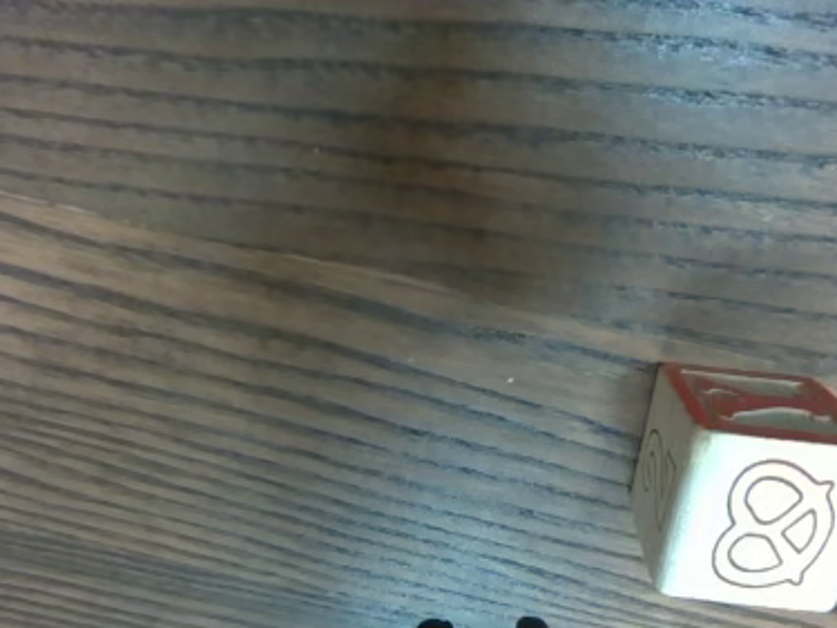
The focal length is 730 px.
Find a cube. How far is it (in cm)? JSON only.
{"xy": [762, 461], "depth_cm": 10.9}
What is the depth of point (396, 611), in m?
0.16
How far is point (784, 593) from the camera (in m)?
0.12
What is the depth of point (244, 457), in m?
0.15
